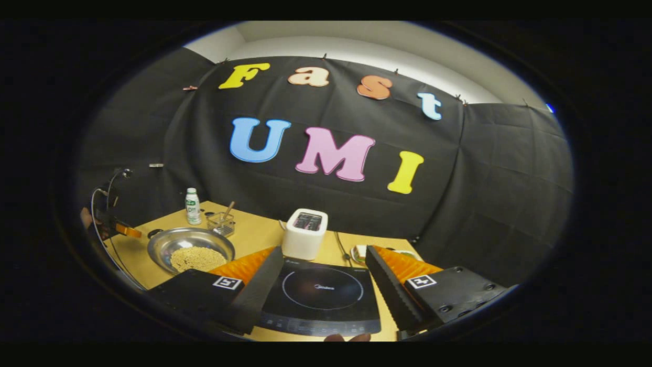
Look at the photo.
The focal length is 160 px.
the cooktop at x=321, y=294 distance from lens - 28.4 cm
the small packet at x=360, y=252-the spot at x=207, y=245 closer to camera - the spot at x=207, y=245
range the cooktop at x=321, y=294 to the small packet at x=360, y=252 - 26.3 cm
range to the spot at x=352, y=108 - 73.0 cm
